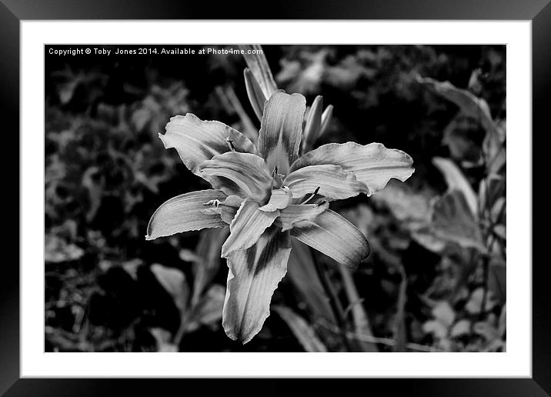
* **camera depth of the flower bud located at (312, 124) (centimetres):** 36.6
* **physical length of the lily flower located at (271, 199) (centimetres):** 13.3
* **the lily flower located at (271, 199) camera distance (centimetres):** 35.5
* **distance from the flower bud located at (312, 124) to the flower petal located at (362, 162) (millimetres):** 31
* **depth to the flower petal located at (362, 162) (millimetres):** 364
